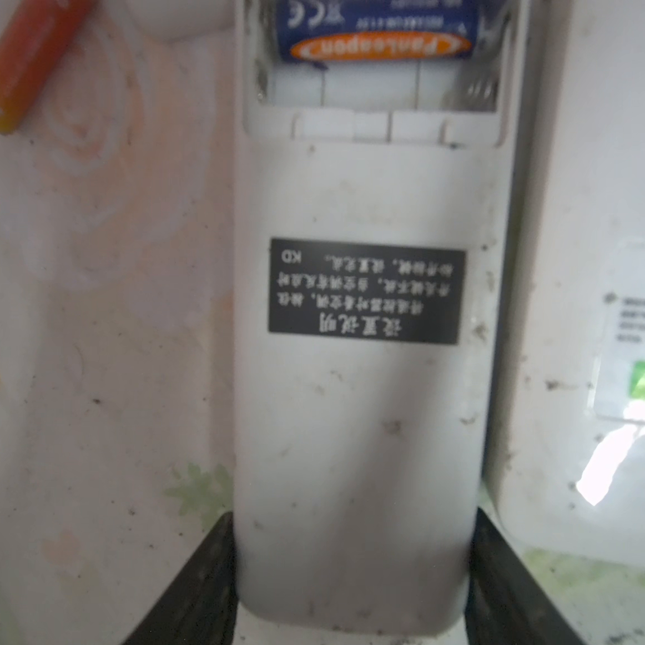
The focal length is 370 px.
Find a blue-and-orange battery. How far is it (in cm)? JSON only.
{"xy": [322, 31], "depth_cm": 7.0}
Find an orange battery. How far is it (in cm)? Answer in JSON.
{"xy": [45, 24], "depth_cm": 9.0}
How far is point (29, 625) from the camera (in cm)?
13.8
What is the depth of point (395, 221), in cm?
6.8
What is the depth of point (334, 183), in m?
0.07
